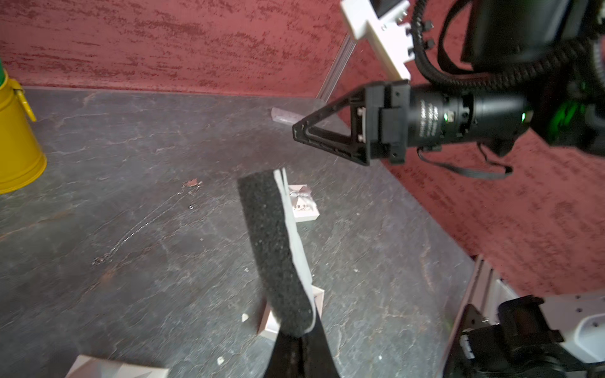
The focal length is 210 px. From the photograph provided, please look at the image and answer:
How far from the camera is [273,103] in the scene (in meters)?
0.663

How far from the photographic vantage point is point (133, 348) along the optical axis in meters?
0.223

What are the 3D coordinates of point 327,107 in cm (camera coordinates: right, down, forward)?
(2.5, -6.8, 19.2)

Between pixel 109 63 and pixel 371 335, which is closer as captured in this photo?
pixel 371 335

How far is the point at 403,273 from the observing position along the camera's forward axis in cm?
45.3

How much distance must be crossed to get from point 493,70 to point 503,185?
0.547m

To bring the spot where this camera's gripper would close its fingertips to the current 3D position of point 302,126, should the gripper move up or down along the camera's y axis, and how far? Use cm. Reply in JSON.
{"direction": "up", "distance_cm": 10.7}

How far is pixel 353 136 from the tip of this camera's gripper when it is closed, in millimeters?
144

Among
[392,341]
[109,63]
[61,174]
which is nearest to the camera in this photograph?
[61,174]

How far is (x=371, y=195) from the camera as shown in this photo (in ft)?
1.904

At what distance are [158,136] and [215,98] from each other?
0.658ft

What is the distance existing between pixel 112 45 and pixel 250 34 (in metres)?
0.283

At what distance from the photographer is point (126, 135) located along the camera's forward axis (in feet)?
1.226

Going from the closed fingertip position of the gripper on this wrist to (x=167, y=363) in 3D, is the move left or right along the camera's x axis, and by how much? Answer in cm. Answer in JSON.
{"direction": "left", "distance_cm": 14.2}

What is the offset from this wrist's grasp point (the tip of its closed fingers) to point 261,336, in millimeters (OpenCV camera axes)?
(-51, 131, 182)

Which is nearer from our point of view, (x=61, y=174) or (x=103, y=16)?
(x=61, y=174)

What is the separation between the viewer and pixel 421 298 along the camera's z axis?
433mm

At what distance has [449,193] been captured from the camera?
25.35 inches

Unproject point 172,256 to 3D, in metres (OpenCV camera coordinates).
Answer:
(-0.174, 0.088, 0.290)

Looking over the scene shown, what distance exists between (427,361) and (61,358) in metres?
0.478

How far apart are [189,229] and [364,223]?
36.5cm

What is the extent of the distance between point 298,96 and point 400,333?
72.9 centimetres

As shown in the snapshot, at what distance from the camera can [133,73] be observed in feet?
1.472

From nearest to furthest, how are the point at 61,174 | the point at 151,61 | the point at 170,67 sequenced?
1. the point at 61,174
2. the point at 151,61
3. the point at 170,67

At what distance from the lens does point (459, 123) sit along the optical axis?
0.184 metres

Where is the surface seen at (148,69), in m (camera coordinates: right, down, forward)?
(-0.326, -0.238, 0.458)
